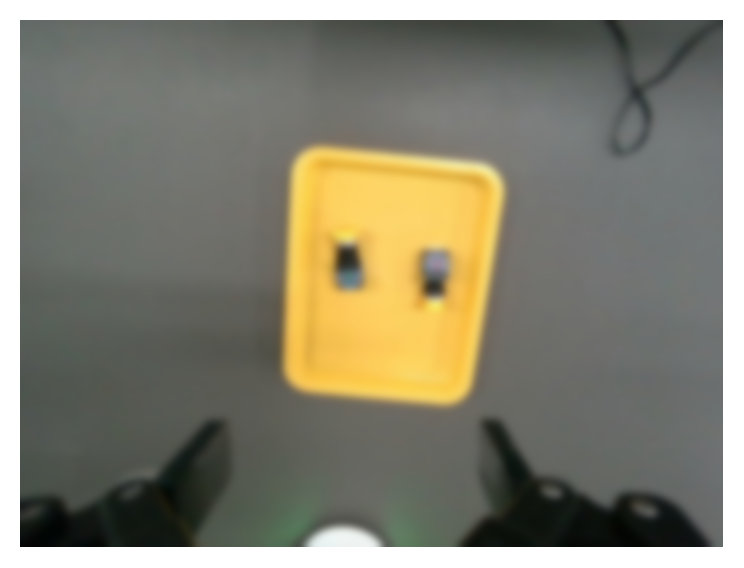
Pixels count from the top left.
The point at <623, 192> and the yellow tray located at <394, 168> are 30.2 cm apart.
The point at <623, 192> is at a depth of 55.0 cm.
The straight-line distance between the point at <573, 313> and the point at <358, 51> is 44.8 cm.
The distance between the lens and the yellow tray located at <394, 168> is 53.5 cm.
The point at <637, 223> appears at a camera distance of 56.0 cm.
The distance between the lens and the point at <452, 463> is 66.0 cm.
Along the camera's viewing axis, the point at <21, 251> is 59.4 cm out.
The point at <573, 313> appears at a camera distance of 59.3 cm.
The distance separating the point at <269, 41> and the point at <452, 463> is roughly 64.4 cm.
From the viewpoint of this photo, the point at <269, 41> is 51.7 cm away.
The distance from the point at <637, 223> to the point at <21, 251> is 84.8 cm.
